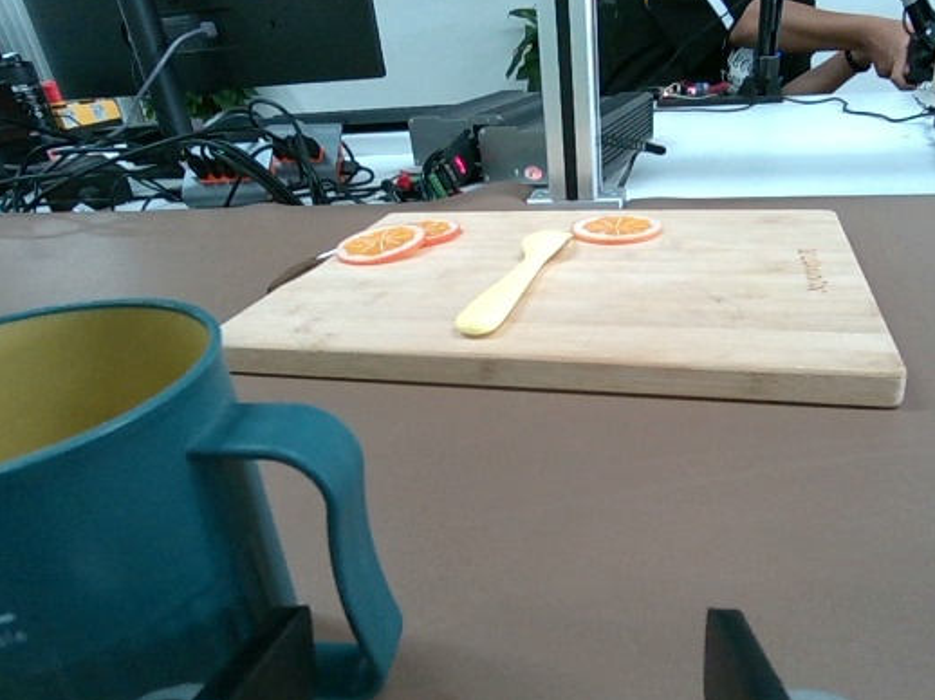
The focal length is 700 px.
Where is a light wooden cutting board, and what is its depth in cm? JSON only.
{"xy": [746, 305], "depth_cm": 34.1}
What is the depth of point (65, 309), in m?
0.167
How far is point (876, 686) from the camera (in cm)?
17.1
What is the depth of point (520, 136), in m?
0.672
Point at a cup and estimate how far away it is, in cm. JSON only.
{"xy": [127, 563], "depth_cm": 12.2}
